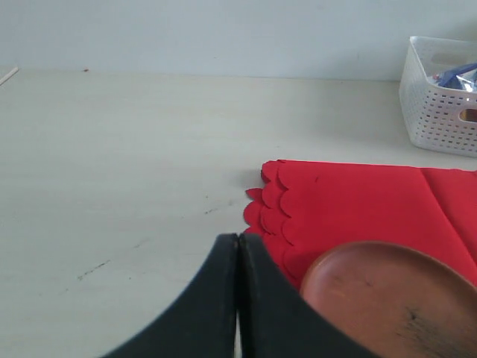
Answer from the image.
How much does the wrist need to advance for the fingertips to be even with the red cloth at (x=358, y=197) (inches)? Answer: The approach-axis offset between the TCP and the red cloth at (x=358, y=197) is 9.8in.
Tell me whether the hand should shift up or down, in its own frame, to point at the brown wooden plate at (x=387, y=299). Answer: To aim directly at the brown wooden plate at (x=387, y=299), the end effector must shift, in its own frame, down.
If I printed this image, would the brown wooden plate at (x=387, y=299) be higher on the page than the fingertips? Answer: No.
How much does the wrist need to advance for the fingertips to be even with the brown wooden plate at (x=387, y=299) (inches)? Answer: The approach-axis offset between the TCP and the brown wooden plate at (x=387, y=299) is 5.1in.
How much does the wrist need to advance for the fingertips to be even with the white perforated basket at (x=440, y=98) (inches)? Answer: The approach-axis offset between the TCP and the white perforated basket at (x=440, y=98) is 13.1in.
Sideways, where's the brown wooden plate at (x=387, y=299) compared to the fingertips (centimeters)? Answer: Measured sideways from the fingers, the position of the brown wooden plate at (x=387, y=299) is 11.4cm to the right.
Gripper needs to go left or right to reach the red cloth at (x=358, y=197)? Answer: In the photo, the red cloth at (x=358, y=197) is found to the right of the gripper.
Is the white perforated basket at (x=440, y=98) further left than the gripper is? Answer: No
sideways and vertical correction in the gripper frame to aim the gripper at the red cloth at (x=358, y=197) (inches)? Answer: The in-plane displacement from the gripper axis to the red cloth at (x=358, y=197) amounts to 4.9in to the right and 3.9in down.
